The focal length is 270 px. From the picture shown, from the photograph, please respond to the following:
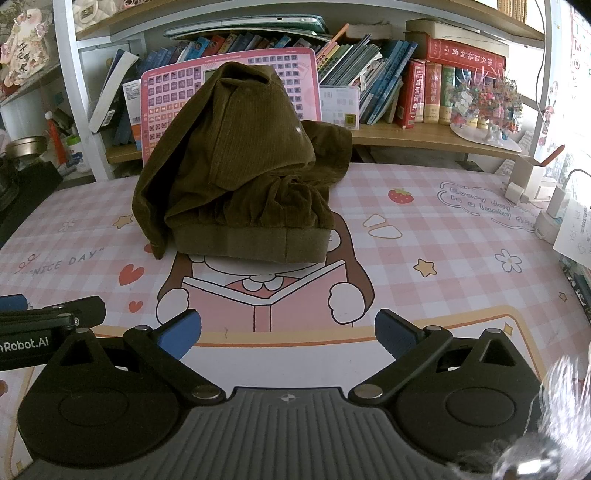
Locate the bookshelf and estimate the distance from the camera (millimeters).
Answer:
(405, 132), 472 millimeters

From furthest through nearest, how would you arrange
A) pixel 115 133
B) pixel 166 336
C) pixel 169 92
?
pixel 115 133 > pixel 169 92 > pixel 166 336

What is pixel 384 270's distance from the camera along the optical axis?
10.49 inches

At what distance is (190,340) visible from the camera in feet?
0.35

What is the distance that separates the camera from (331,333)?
217 mm

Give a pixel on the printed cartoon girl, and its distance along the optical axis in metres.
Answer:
[266, 294], 0.252 metres

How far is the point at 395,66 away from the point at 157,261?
0.52 metres

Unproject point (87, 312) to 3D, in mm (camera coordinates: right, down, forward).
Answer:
(-90, 31, 100)

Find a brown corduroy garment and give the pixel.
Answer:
[239, 173]

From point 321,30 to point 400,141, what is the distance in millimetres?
247

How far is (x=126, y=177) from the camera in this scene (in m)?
0.49

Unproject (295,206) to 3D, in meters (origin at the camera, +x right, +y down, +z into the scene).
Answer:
(0.009, -0.035, 0.240)

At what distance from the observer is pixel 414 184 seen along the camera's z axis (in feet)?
1.29

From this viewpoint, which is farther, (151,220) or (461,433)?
(151,220)

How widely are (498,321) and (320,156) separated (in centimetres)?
34.2

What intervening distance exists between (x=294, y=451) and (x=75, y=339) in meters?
0.07

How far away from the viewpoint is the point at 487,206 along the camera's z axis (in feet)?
1.13

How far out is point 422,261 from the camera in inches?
10.63

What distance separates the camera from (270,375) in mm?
192

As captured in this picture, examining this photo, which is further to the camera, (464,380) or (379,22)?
(379,22)
